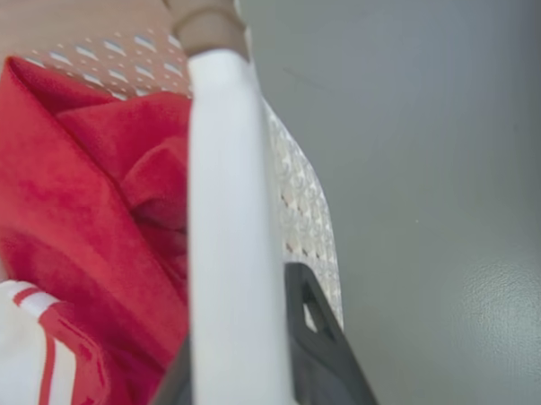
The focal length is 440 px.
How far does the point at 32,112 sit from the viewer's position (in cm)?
15.7

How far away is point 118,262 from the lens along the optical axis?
0.146 meters

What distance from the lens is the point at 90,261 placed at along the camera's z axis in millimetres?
146

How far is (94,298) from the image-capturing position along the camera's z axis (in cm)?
14.6

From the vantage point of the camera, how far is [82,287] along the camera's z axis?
0.148 m

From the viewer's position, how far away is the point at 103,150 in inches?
6.31

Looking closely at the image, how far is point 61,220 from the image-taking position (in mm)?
149

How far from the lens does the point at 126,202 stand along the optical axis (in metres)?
0.157

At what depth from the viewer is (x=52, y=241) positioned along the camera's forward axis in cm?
14.8
